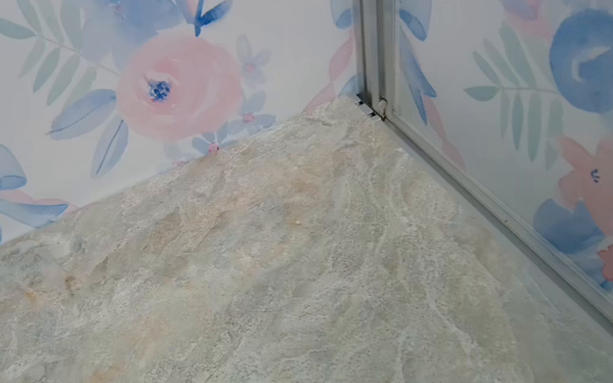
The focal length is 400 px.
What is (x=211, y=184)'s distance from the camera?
1.511ft

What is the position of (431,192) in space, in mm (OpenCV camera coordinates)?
(111, 2, 399)

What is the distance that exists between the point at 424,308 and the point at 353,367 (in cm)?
7.0

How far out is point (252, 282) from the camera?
1.170 feet

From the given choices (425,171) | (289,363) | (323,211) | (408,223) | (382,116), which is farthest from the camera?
(382,116)

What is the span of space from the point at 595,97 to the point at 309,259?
8.92 inches

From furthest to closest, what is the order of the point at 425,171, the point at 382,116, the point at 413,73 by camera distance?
the point at 382,116 > the point at 413,73 > the point at 425,171

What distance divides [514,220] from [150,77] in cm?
39.6

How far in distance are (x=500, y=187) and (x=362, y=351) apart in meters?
0.220

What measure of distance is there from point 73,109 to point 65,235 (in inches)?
5.41

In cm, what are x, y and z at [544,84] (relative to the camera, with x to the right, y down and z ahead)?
(17.0, -7.2, 33.5)

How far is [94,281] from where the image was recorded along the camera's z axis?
15.05 inches

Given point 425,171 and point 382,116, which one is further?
point 382,116

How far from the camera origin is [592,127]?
0.313 metres

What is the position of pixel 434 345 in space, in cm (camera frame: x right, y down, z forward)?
(8.7, 10.2, 29.9)

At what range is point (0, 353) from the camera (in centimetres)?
33.3

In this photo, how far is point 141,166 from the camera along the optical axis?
19.07 inches

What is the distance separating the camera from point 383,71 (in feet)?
1.696

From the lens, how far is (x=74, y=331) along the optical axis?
34.3 cm

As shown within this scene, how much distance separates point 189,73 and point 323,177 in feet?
0.613

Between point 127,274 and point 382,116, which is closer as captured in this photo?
point 127,274

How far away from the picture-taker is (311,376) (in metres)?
0.293
